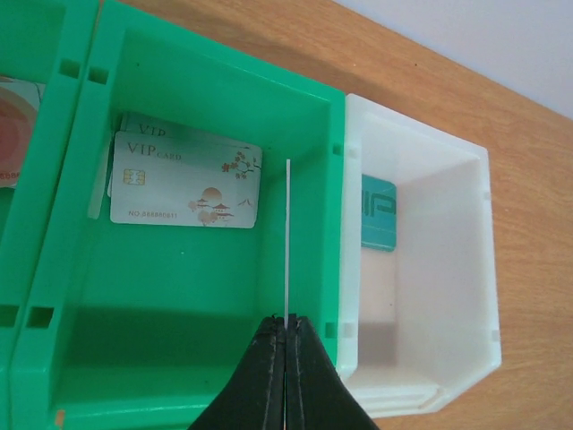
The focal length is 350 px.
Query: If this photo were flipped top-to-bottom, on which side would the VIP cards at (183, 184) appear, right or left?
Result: left
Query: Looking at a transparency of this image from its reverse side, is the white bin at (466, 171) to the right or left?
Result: left
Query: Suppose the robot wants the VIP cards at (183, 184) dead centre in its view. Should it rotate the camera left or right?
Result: left
